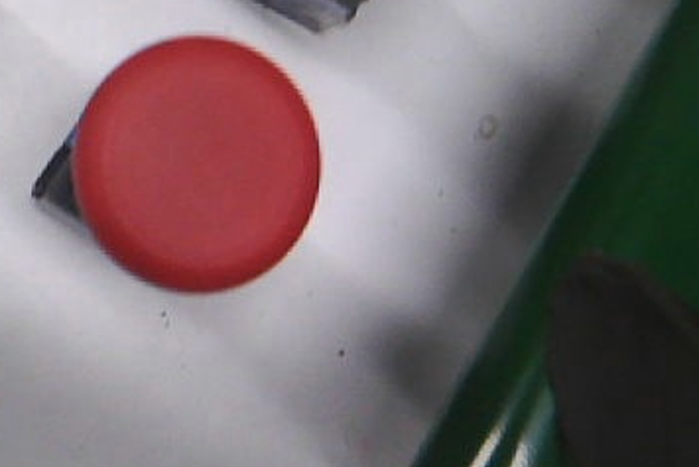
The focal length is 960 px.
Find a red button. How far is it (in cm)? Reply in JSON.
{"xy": [197, 166], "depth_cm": 14.4}
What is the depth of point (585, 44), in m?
0.25
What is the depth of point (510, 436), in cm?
15.8
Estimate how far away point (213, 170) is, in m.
0.14
